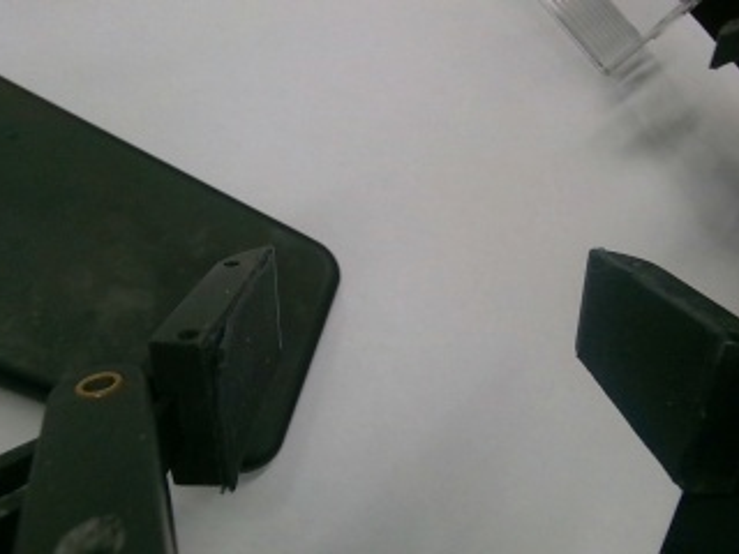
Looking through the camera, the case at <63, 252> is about 13.5 centimetres away.
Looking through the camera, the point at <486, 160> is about 24.8 centimetres away.
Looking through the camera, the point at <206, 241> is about 15.3 centimetres away.
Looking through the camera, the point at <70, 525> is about 4.8 centimetres away.
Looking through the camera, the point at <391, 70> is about 24.4 centimetres away.
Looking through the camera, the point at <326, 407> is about 16.1 centimetres away.
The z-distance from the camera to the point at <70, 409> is 6.4 centimetres.
